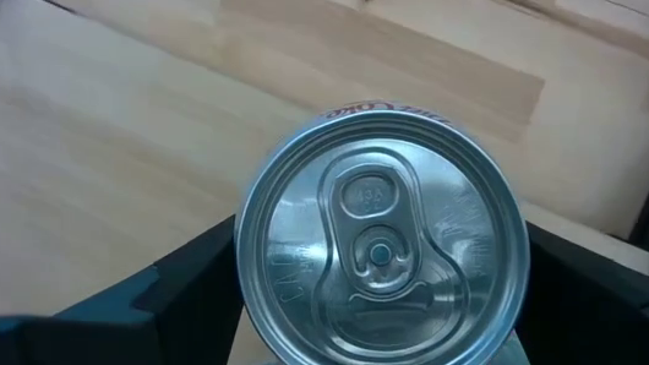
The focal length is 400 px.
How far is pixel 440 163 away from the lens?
8.8cm

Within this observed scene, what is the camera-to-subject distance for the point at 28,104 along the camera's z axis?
0.25m

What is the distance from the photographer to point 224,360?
0.291ft

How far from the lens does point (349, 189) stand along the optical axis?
90mm

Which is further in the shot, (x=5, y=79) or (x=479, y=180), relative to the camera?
(x=5, y=79)

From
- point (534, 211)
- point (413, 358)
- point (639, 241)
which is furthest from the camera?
point (639, 241)

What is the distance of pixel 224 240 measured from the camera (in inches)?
3.52

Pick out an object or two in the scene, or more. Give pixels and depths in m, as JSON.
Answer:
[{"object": "silver-topped can", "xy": [381, 260], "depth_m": 0.088}]

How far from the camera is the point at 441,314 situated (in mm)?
87

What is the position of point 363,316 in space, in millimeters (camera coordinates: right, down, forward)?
(9, 29, 88)

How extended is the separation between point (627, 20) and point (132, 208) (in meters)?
0.32

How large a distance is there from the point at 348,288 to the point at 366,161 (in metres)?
0.03

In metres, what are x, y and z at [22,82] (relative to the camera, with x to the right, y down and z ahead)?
(-0.185, -0.061, 0.248)

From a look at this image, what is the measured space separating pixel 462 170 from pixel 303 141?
1.41 inches

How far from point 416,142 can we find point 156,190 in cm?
19.1

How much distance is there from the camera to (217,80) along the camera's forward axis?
9.03 inches

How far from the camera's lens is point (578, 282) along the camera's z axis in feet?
0.23

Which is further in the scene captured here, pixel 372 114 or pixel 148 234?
pixel 148 234
